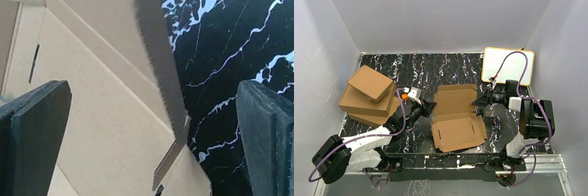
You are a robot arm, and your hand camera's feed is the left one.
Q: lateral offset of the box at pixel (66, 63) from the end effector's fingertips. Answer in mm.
I'd say 86 millimetres left.
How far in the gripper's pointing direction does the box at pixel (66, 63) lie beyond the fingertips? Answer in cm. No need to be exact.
The box at pixel (66, 63): 11 centimetres.
